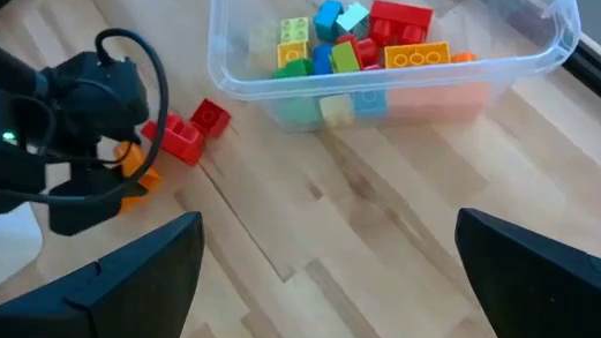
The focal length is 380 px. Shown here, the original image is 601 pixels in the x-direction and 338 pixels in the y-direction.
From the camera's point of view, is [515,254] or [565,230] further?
[565,230]

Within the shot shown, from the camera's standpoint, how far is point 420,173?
379mm

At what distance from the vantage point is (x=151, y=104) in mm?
460

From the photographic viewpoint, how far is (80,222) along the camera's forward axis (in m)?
0.31

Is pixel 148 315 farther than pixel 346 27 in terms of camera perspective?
No

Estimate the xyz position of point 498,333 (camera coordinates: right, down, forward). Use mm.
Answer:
(48, 40, 89)

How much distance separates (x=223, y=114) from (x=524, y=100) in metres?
0.31

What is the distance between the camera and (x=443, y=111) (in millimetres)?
371

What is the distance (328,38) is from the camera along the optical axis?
417mm

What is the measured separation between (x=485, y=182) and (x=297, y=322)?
0.23 metres

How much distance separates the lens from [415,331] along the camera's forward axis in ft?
1.13

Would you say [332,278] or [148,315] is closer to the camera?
[148,315]

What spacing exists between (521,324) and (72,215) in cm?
32.4

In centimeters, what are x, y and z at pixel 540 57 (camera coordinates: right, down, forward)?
(15.3, -7.1, 23.7)

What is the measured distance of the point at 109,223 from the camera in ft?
1.41

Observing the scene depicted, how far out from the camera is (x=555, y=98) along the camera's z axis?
0.37 m

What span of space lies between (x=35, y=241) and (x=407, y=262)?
0.41m
